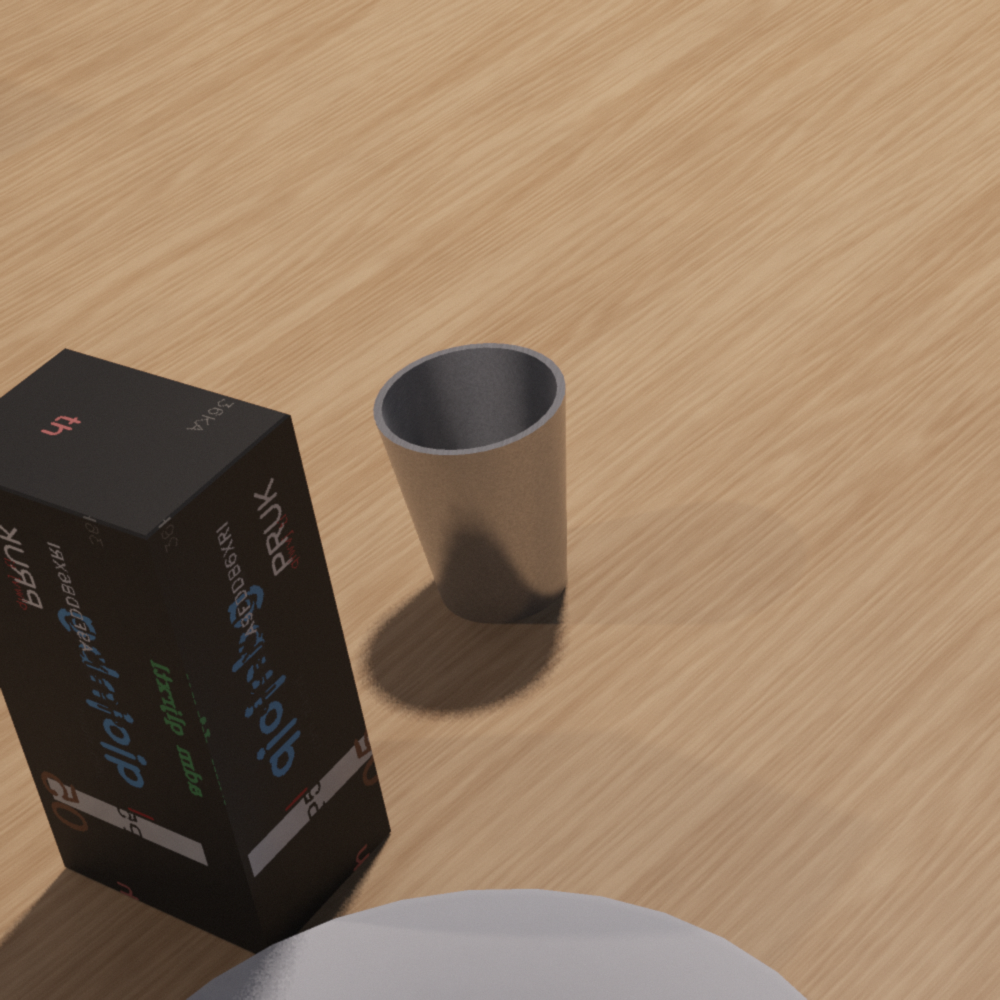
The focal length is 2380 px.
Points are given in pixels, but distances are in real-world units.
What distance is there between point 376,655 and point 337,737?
0.384ft

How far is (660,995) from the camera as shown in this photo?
0.70 meters

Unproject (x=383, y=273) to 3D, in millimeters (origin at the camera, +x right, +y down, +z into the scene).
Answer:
(-53, -103, 1085)

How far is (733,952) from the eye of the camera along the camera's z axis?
0.70 m

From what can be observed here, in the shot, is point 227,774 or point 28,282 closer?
point 227,774

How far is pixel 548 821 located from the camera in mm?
787

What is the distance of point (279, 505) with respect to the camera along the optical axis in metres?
0.70

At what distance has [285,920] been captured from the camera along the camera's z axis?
2.476 feet

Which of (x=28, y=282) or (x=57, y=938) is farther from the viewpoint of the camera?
(x=28, y=282)

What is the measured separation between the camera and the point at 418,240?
1.10m

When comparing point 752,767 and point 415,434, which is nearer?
point 752,767

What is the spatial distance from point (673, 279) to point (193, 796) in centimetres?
41.0

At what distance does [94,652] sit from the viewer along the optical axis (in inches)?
27.80

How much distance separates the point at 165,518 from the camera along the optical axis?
65.9cm

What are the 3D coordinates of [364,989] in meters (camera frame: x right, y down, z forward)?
(-0.041, 0.149, 0.723)

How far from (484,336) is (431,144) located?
0.18 metres

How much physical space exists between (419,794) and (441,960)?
0.09 meters
